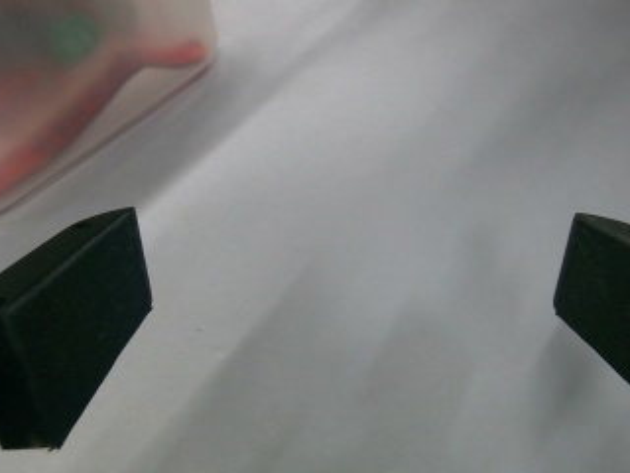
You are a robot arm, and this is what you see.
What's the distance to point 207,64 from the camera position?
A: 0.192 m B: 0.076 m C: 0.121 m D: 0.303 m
A

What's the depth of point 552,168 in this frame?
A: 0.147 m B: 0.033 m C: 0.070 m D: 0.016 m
A

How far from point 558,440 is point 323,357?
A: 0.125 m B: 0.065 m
B

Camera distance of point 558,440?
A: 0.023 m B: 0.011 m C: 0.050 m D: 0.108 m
D

